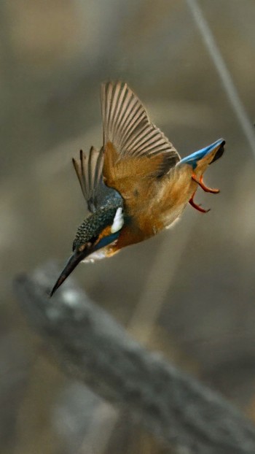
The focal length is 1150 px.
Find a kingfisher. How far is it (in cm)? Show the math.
Position in the image: (132, 179)
Opposite edges: (50, 295), (155, 125)
Size in the image = √((155 - 50)² + (295 - 125)²) = 200 px
Real size ≈ 13.8 cm
Distance = focal length · real size / size in the image = 1150 · 13.8 / 200 = 79.3 cm
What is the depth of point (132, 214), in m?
0.803
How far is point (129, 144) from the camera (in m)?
0.806
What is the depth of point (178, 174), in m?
0.775
